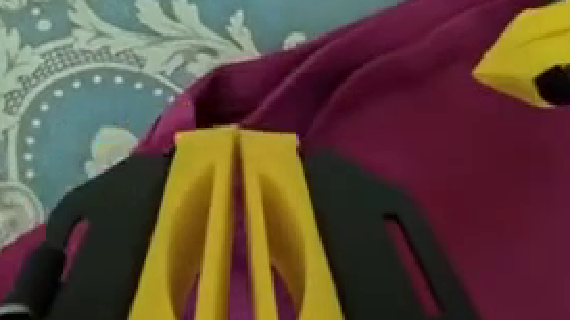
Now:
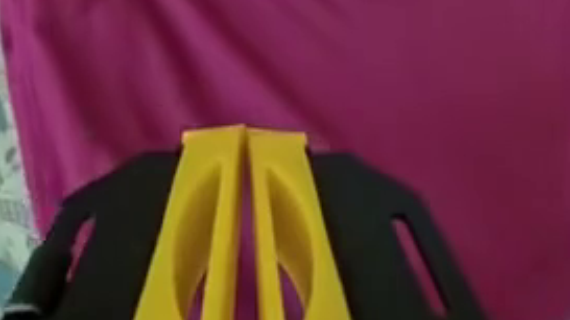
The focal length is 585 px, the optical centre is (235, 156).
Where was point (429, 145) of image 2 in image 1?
out of view
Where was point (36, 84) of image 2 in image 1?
out of view
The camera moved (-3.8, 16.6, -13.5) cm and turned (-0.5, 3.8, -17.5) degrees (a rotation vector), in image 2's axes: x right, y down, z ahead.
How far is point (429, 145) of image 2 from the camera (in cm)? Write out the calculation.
Same point in image 1: out of view, so can't triangulate
Estimated depth ≈ 37.8 cm
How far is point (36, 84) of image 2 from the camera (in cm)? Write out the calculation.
Same point in image 1: out of view, so can't triangulate
Estimated depth ≈ 28.3 cm
